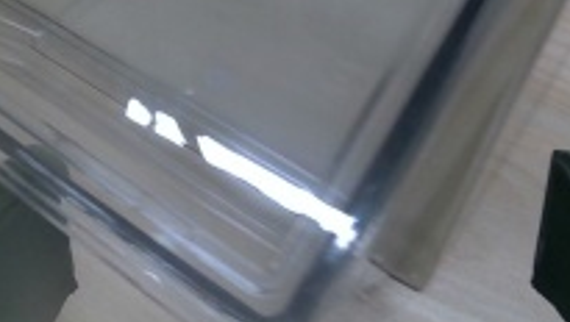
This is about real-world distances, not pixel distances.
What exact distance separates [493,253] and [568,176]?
6.8cm

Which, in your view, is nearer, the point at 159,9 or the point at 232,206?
the point at 232,206

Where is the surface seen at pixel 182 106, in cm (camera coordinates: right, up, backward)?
(-3.1, 1.6, -17.9)

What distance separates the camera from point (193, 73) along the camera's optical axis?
0.608 ft

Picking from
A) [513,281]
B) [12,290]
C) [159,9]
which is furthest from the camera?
[159,9]

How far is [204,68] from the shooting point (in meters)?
0.19

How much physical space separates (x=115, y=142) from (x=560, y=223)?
4.82 inches

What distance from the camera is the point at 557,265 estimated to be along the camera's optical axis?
0.10 meters

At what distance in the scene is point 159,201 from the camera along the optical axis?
164 mm

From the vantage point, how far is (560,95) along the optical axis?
0.18 m

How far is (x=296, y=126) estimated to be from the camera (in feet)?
0.57

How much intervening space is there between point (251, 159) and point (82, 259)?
53 mm

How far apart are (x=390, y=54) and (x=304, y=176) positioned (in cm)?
5.0

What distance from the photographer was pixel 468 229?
0.16 meters

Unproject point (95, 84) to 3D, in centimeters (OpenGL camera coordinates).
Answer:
(-5.9, 2.4, -18.5)

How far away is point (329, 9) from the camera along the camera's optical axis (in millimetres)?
197

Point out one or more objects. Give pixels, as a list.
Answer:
- clear plastic drawer (218, 23)

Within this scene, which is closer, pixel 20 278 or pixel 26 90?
pixel 20 278
